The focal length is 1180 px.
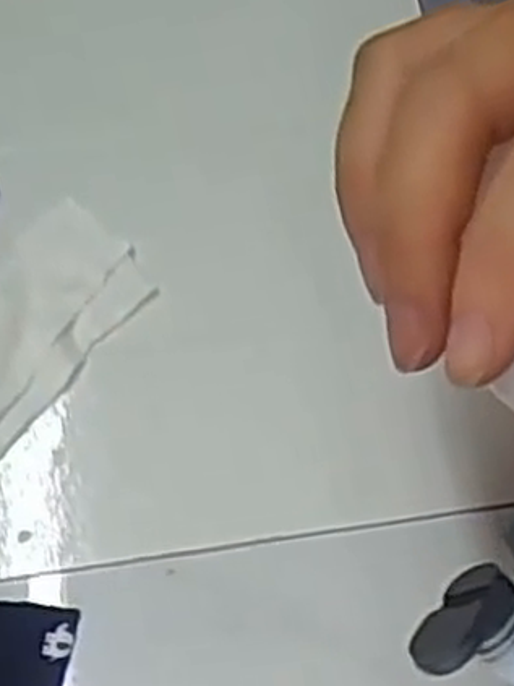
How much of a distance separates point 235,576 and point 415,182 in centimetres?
13.6

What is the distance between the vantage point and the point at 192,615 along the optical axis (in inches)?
11.56

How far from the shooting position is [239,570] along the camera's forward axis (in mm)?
299

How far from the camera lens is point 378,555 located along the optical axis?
30.1 cm

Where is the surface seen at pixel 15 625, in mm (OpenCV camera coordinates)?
(-61, 71, 291)

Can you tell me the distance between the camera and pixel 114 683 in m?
0.284

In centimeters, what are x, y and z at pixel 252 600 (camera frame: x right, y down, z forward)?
(-0.1, 6.6, 29.6)

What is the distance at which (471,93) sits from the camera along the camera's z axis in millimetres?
198

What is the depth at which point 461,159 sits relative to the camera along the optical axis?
0.195 metres

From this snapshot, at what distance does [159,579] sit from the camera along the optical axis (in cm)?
29.8

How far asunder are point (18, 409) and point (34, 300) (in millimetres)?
34

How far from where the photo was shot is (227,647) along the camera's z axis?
0.953 ft

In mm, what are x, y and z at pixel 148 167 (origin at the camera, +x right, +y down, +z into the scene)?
(-68, -106, 749)

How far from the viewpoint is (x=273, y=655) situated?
290 millimetres
